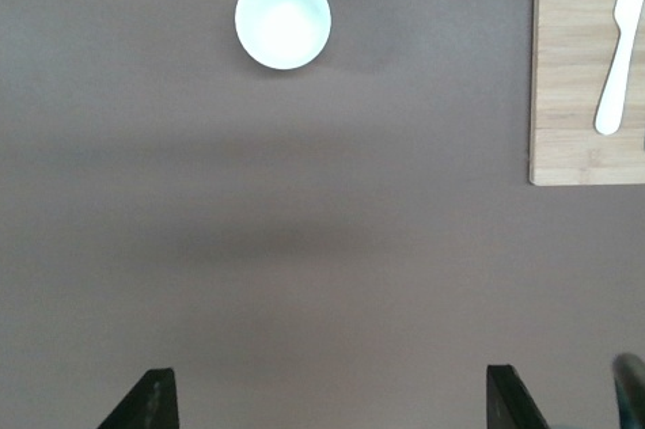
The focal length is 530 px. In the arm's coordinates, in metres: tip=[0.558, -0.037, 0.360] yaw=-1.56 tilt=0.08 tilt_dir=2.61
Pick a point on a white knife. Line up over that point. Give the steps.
White knife: pixel (629, 3)
Going straight down, the gripper lands at: (366, 176)
Offset right in the picture ≈ 0.238 m
Offset up in the picture ≈ 0.157 m
Picture right, in the arm's axes = (cos(yaw), sin(yaw)) = (cos(-1.56), sin(-1.56)) = (0.011, -1.000)
Picture up, in the arm's axes = (-sin(yaw), cos(yaw)) = (1.000, 0.011)
Move = offset right · picture right + offset up · picture up = 0.238 · (0.011, -1.000) + 0.157 · (1.000, 0.011) = (0.160, -0.236) m
New position = tip + move = (0.558, -0.037) + (0.160, -0.236) = (0.718, -0.273) m
Distance to move = √(0.160² + (-0.236)²) = 0.285 m
Lined up to begin with (within 0.02 m)? 0.285 ≥ 0.02, so no
